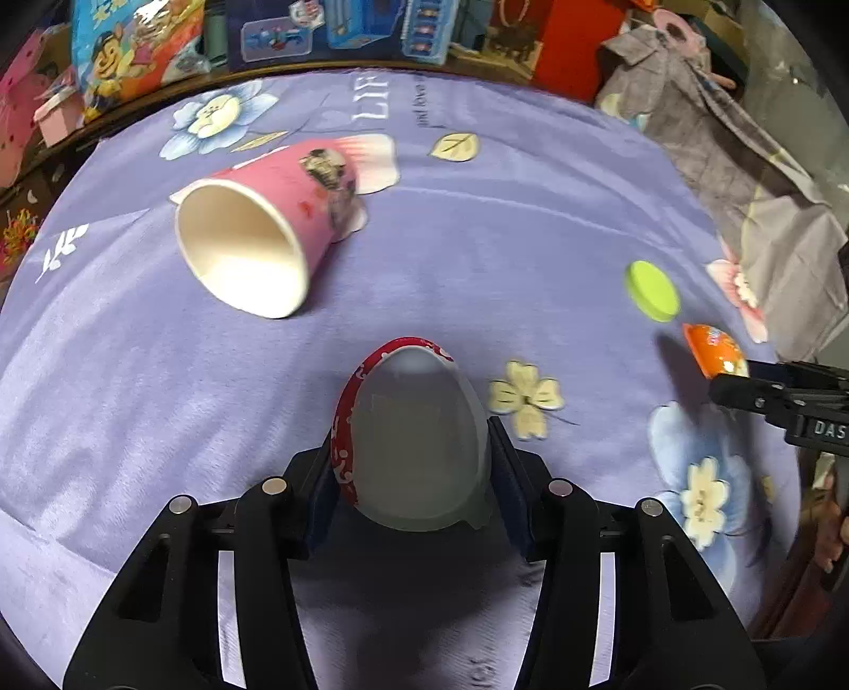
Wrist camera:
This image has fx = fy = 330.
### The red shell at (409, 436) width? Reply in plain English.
5.2 cm, roughly.

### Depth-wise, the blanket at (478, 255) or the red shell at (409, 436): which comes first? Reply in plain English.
The red shell is nearer.

